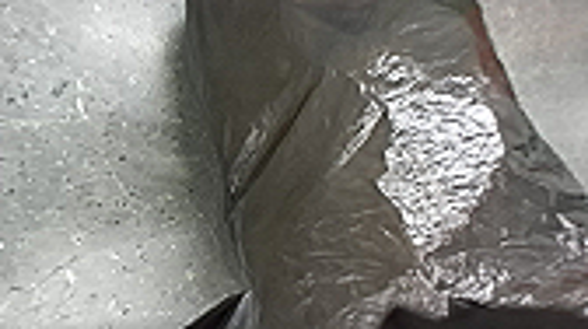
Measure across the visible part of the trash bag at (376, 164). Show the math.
Physical size ~ 20.7 cm
Edge pixels: (225, 164), (561, 164)
Size in pixels = 561 - 225 = 336 px
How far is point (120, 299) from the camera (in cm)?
28.3
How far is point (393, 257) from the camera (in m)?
0.15
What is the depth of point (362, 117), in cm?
16.0
